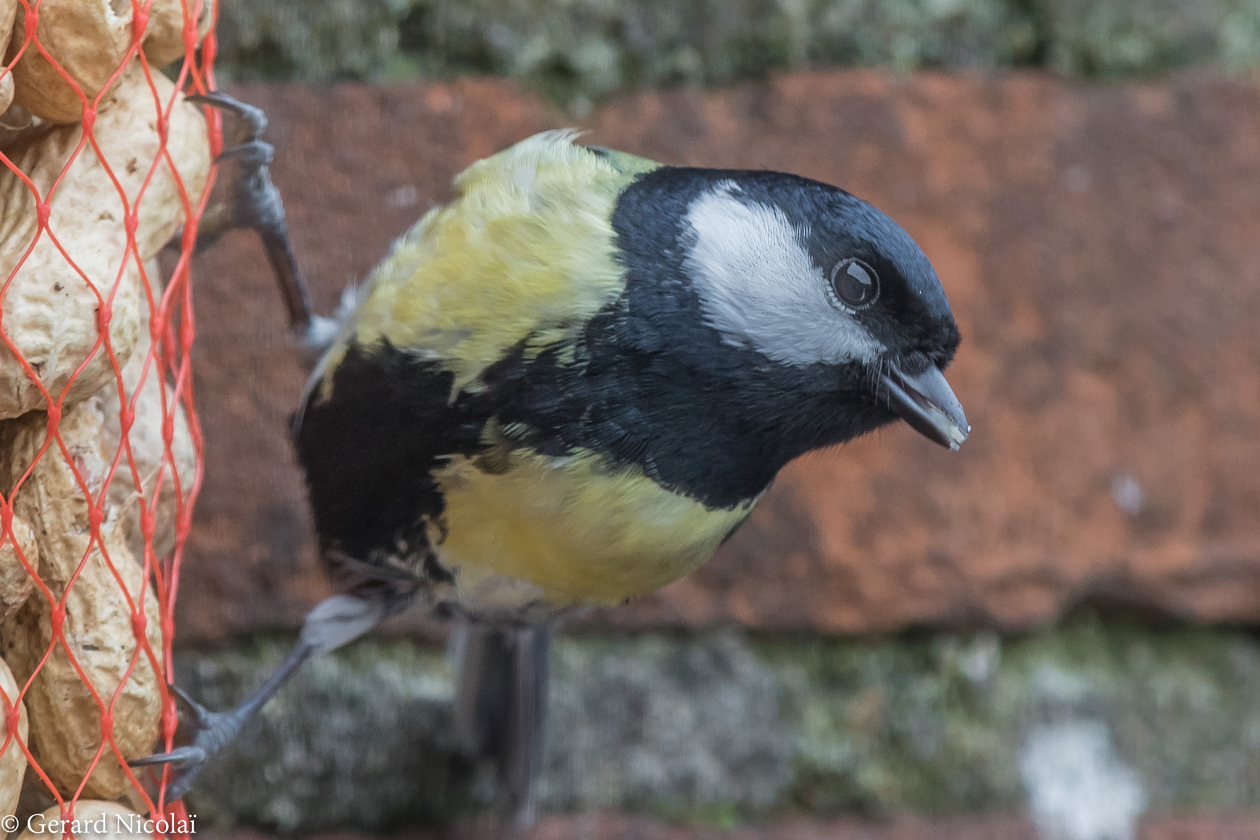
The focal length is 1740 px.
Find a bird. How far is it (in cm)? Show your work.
Position in the image: (574, 396)
Edges: (140, 761), (896, 226)
Apparent size = sqrt((896 - 140)**2 + (761 - 226)**2) = 926 px
True size ~ 8.8 cm
Depth = focal length * true size / apparent size = 1740 * 8.8 / 926 = 16.5 cm
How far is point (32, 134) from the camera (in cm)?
15.0
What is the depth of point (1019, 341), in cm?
20.6
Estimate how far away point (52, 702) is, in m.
0.14
